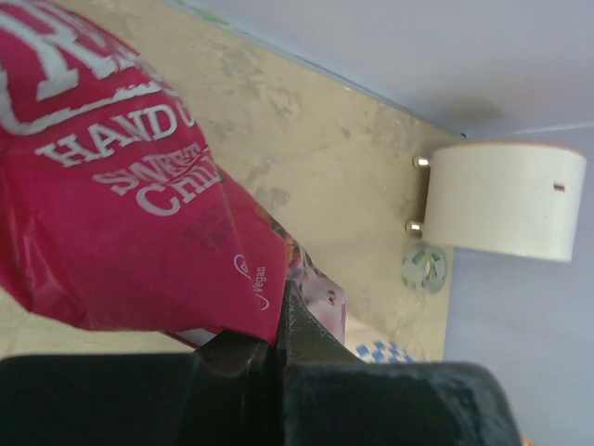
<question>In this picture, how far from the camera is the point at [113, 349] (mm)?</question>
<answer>I'd estimate 372 mm.</answer>
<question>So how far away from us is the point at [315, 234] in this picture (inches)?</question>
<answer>I'd say 21.5 in.</answer>
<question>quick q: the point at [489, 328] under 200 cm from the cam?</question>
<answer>Yes</answer>
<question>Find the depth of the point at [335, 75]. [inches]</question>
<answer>About 21.7 in from the camera.</answer>
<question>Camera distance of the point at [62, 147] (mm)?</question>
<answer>I'd estimate 100 mm.</answer>
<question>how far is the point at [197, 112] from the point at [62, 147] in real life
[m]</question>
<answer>It comes to 0.334 m.</answer>
